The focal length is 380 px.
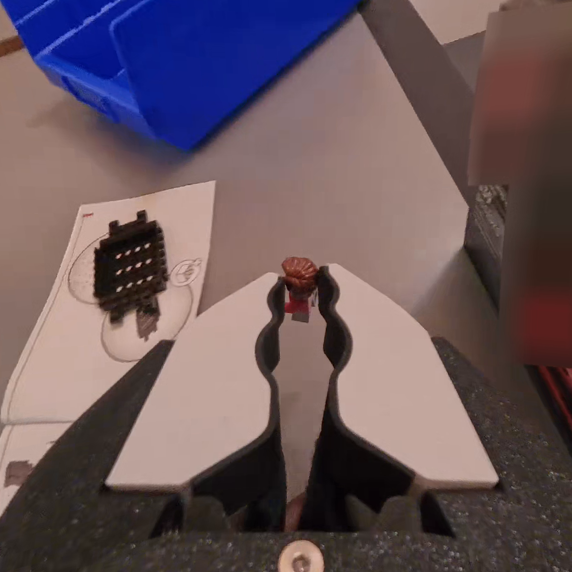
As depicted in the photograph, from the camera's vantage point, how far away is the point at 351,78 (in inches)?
13.62

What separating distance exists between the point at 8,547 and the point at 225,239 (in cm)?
24.3

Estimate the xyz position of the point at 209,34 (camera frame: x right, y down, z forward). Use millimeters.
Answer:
(-54, -183, 291)

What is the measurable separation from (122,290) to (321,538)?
26.2cm

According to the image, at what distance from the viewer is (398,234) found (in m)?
0.254

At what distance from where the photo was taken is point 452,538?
2.09 inches

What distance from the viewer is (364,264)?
0.249 m

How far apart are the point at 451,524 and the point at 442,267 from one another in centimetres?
19.9

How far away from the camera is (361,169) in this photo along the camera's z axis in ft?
0.952

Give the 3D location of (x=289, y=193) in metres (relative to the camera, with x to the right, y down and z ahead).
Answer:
(0.004, -0.070, 0.296)

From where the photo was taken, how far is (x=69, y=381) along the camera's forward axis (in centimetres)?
25.9

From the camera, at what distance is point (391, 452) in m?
0.065

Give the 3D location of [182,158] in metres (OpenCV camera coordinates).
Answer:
(-0.090, -0.111, 0.348)

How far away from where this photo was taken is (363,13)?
39.1 centimetres

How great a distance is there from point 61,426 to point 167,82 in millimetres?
245

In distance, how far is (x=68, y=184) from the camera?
0.370 meters
